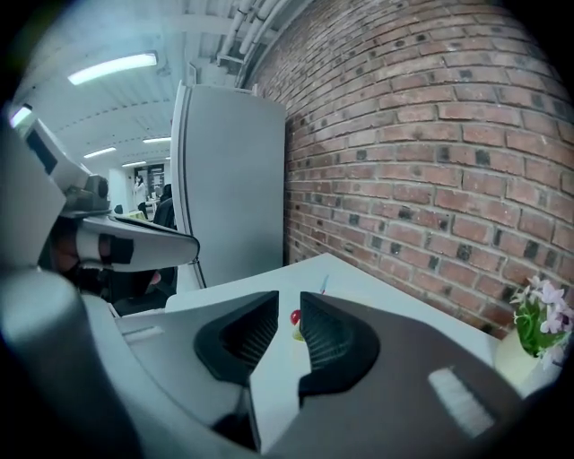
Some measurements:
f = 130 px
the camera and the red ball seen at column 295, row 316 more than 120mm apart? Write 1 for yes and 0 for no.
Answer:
1
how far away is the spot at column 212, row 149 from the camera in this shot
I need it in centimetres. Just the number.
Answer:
48.2
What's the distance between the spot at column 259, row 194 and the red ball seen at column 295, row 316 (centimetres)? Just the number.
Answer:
57.1
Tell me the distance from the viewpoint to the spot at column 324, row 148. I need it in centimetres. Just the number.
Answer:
52.8
